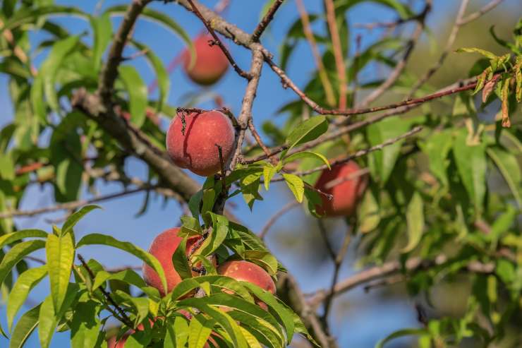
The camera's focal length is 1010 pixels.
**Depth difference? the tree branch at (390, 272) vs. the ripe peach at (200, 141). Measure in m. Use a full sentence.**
Relative to the camera, the tree branch at (390, 272) is deeper than the ripe peach at (200, 141) by 0.75 metres.

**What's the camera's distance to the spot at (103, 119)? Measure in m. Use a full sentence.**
The picture puts the spot at (103, 119) at a depth of 1.34 metres.

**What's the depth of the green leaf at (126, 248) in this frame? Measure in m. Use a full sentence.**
In camera coordinates, the green leaf at (126, 248) has a depth of 0.82 metres.

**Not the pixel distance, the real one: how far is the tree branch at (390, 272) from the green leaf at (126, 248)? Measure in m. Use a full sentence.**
The direct distance between the tree branch at (390, 272) and the green leaf at (126, 248) works out to 0.88 metres.

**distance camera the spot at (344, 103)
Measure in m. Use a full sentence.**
The estimated depth of the spot at (344, 103) from the camera is 1.54 metres.

